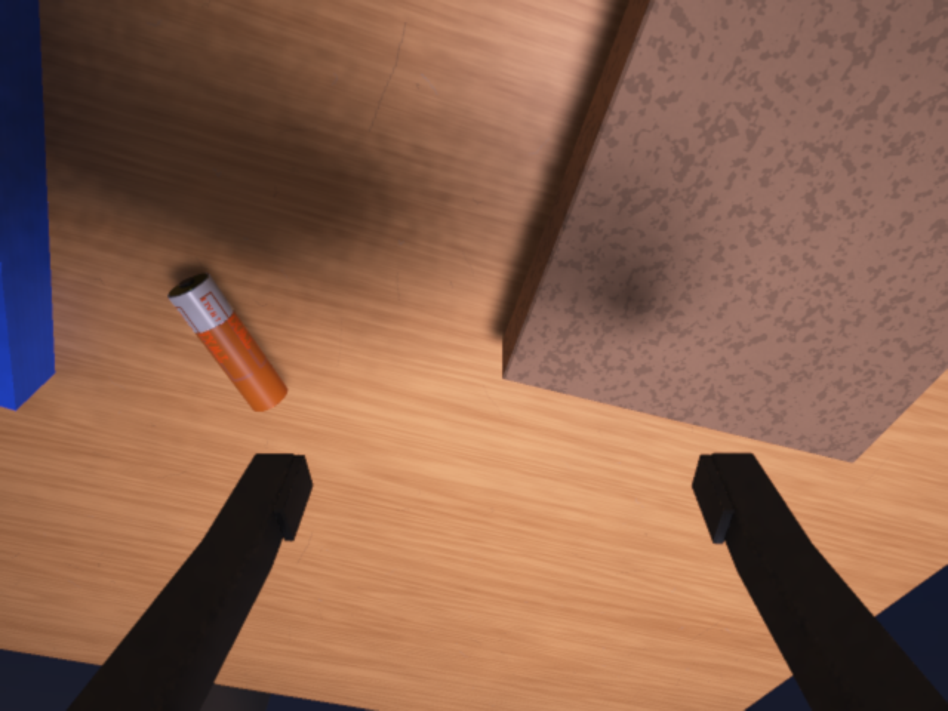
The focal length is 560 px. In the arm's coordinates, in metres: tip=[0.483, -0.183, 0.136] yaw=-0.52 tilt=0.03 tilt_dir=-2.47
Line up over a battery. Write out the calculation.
Battery: pixel (228, 341)
Where the gripper would land: (500, 295)
Error right in the picture ≈ -0.090 m
Error up in the picture ≈ -0.009 m
Picture right, in the arm's axes = (cos(yaw), sin(yaw)) = (cos(-0.52), sin(-0.52)) = (0.868, -0.497)
Picture up, in the arm's axes = (-sin(yaw), cos(yaw)) = (0.497, 0.868)
Move = error right · picture right + error up · picture up = -0.090 · (0.868, -0.497) + (-0.009) · (0.497, 0.868) = (-0.083, 0.037) m
Target = tip + move = (0.483, -0.183) + (-0.083, 0.037) = (0.400, -0.146) m
Distance to move = √((-0.083)² + 0.037²) = 0.091 m
Already lined up (within 0.02 m)? 0.091 ≥ 0.02, so no
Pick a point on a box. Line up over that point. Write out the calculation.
Box: pixel (753, 222)
Where the gripper would land: (500, 295)
Error right in the picture ≈ 0.064 m
Error up in the picture ≈ 0.033 m
Picture right, in the arm's axes = (cos(yaw), sin(yaw)) = (cos(-0.52), sin(-0.52)) = (0.868, -0.497)
Picture up, in the arm's axes = (-sin(yaw), cos(yaw)) = (0.497, 0.868)
Move = error right · picture right + error up · picture up = 0.064 · (0.868, -0.497) + 0.033 · (0.497, 0.868) = (0.072, -0.003) m
Target = tip + move = (0.483, -0.183) + (0.072, -0.003) = (0.555, -0.186) m
Distance to move = √(0.072² + (-0.003)²) = 0.072 m
Already lined up (within 0.02 m)? 0.072 ≥ 0.02, so no
